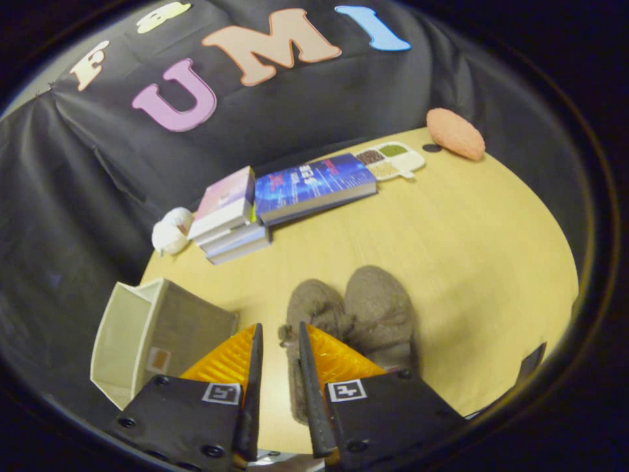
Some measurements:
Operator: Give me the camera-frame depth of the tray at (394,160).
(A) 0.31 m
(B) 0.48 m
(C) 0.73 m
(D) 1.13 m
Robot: (B)
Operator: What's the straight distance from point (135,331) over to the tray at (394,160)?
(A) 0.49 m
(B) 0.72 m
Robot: (B)
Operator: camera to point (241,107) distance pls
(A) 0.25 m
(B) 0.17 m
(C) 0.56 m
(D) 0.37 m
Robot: (C)
